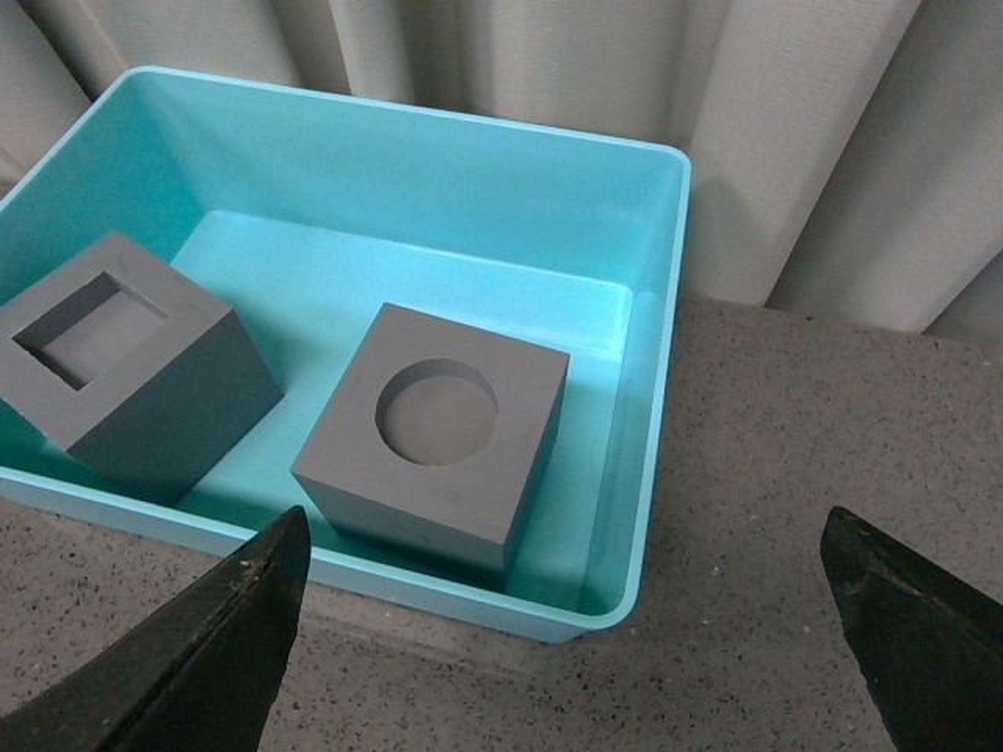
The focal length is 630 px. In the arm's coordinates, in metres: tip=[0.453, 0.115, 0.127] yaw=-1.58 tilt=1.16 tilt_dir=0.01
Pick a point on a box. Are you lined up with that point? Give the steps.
Box: at (127, 361)
Spot straight below the gripper: (531, 721)
Gap right in the image: about -0.175 m
Gap up in the image: about 0.125 m
Image right, in the arm's axes = (cos(yaw), sin(yaw)) = (cos(-1.58), sin(-1.58)) = (-0.009, -1.000)
Image up, in the arm's axes = (-sin(yaw), cos(yaw)) = (1.000, -0.009)
Move = gap right * image right + gap up * image up = -0.175 * (-0.009, -1.000) + 0.125 * (1.000, -0.009) = (0.127, 0.174) m
New position = tip + move = (0.453, 0.115) + (0.127, 0.174) = (0.580, 0.289) m
Distance to move = sqrt(0.127^2 + 0.174^2) = 0.215 m
Lined up (within 0.02 m)? 0.215 >= 0.02, so no
